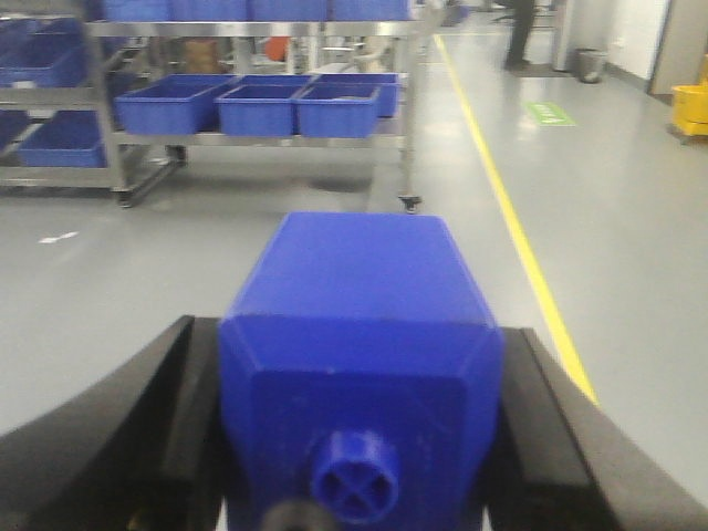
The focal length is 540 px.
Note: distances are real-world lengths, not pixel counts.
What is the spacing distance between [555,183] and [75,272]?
7.905 feet

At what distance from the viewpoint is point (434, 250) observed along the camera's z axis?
0.354 ft

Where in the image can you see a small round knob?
(354, 481)

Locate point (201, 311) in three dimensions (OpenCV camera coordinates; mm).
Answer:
(-515, 248, 1993)

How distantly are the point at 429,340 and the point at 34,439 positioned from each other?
5.2 centimetres

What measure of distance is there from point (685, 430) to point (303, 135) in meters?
1.786

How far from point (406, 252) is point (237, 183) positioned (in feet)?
10.337

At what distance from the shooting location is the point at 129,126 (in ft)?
8.585

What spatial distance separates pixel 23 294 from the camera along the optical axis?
2.146m

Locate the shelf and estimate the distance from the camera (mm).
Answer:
(256, 139), 2525 mm

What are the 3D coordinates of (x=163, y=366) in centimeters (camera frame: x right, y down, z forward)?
(-2.9, 2.0, 8.8)

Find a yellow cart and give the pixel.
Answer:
(691, 105)

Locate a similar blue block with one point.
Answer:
(360,282)

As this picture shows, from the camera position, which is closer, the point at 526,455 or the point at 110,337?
the point at 526,455

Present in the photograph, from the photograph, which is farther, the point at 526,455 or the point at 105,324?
the point at 105,324

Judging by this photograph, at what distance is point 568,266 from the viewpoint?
2206 millimetres

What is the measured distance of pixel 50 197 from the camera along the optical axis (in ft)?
10.087

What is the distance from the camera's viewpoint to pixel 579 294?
2.016 metres

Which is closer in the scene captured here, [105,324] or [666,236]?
[105,324]

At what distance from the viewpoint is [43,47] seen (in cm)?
290.8

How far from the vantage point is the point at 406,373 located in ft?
0.248
